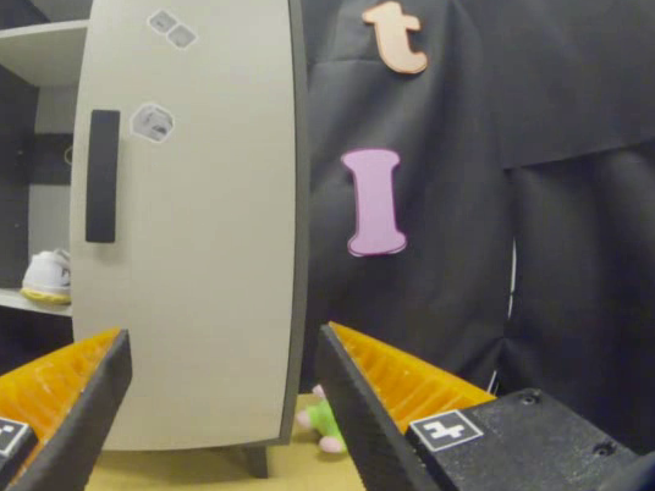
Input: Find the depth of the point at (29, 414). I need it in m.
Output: 0.074 meters.
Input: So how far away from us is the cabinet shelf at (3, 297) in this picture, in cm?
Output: 38.0 centimeters.
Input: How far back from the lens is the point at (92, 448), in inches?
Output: 3.5 inches.
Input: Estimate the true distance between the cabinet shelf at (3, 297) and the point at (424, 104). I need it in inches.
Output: 41.0 inches.
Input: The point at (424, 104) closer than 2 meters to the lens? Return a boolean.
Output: True
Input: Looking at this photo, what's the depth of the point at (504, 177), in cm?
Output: 102.4 centimeters.
